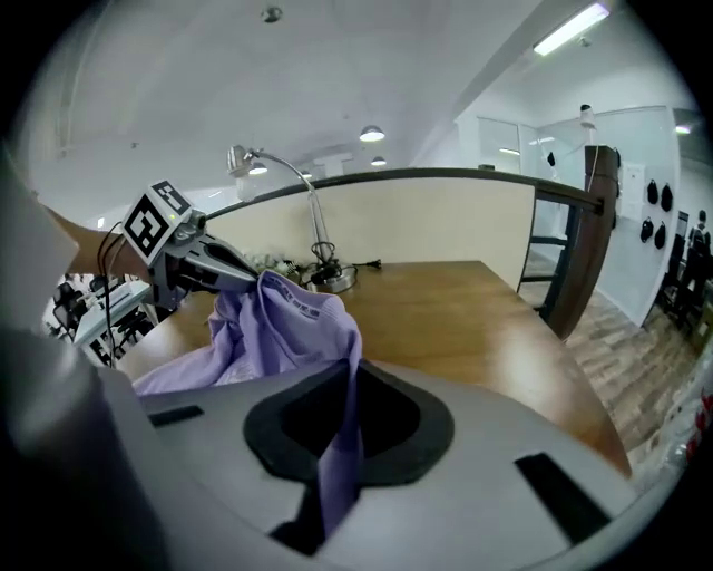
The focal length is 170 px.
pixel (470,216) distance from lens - 42.9 cm
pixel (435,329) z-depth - 26.2 cm
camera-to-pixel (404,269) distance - 48.5 cm
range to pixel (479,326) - 24.7 cm
